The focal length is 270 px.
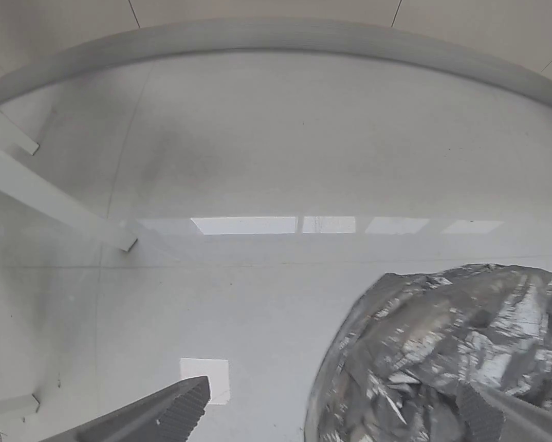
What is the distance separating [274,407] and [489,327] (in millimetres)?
303

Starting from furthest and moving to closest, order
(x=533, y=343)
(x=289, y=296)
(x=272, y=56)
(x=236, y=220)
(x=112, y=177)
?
(x=272, y=56), (x=112, y=177), (x=236, y=220), (x=289, y=296), (x=533, y=343)

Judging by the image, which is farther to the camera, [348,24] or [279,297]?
[348,24]

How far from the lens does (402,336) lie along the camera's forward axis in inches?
4.17

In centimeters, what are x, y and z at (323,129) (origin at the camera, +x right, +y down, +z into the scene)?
(7.8, -16.2, 45.5)

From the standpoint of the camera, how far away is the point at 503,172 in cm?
41.8

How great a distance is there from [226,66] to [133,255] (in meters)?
0.408

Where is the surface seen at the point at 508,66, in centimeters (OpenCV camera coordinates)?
(50.4, -37.9, 42.3)

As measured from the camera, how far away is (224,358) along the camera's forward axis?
0.330 metres

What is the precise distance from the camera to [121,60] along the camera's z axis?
0.557m

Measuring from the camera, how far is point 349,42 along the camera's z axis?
499mm

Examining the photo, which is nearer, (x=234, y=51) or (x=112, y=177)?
(x=112, y=177)

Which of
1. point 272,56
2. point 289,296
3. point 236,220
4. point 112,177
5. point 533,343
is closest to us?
point 533,343

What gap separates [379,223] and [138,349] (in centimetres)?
40.2

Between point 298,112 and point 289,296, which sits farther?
point 298,112

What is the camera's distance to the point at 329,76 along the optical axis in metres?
0.505

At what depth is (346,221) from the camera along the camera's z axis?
39.2 cm

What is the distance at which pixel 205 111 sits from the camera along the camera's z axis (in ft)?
1.577

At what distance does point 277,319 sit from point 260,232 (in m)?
0.128

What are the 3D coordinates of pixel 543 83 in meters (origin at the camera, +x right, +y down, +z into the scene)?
(0.653, -0.389, 0.433)

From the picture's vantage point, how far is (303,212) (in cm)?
40.0

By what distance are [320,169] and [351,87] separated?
0.210 m

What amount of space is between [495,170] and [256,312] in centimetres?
52.2
